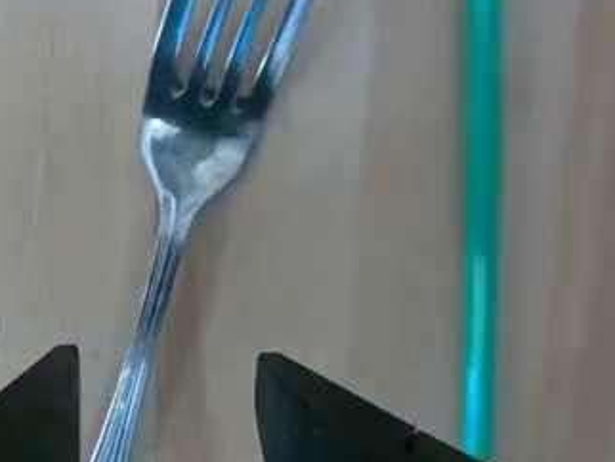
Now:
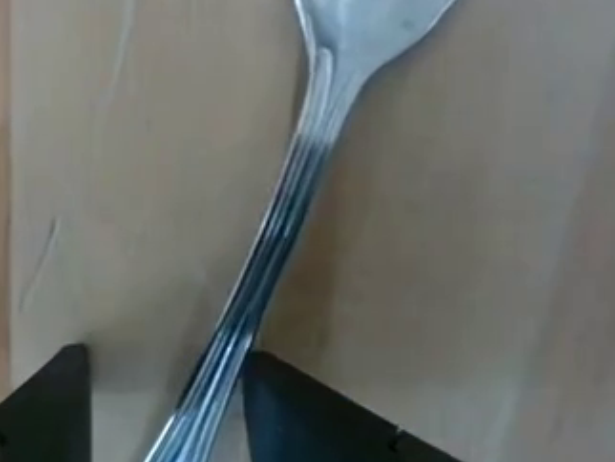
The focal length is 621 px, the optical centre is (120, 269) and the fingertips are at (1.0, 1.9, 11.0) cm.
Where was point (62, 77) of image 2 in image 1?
out of view
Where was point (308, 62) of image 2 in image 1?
[159, 201]
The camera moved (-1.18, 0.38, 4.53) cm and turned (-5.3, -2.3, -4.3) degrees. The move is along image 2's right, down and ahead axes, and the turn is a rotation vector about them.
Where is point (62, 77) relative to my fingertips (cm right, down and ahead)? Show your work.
In image 1: out of view, so can't triangulate
Estimated depth ≈ 9.4 cm
Right of the camera = (x − centre x) × depth / focal length = (62 − 120) × 9.4 / 621 = -0.9 cm
Down from the camera = (y − centre y) × depth / focal length = (77 − 269) × 9.4 / 621 = -2.9 cm
Offset = (right, down, depth) − fingertips = (-0.9, -2.9, 9.4) − (1.0, 1.9, 11.0) = (-1.9, -4.8, -1.6) cm
Between the fingers? no
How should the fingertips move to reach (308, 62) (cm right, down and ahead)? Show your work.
In image 1: (159, 201)
Lens distortion: small
Corrected for the turn = (159, 201) rotated by (5.3, 2.3, 4.3) degrees = (192, 146)
Shift in x = 192 − 308 = -116 px
Pixels from centre = 192 − 120 = 72 px
Depth = (focal length × move right − pixels from centre × move ahead) / shift = (621 × (-1.18) − 72 × 4.53) / (-116) = (-732.78 − 326.16) / (-116) = -1058.94 / (-116) = 9.1 cm
Right of the camera = (x − centre x) × depth / focal length = (308 − 120) × 9.1 / 621 = 2.8 cm
Down from the camera = (y − centre y) × depth / focal length = (62 − 269) × 9.1 / 621 = -3.0 cm
Offset = (right, down, depth) − fingertips = (2.8, -3.0, 9.1) − (1.0, 1.9, 11.0) = (1.8, -4.9, -1.9) cm
Between the fingers? no
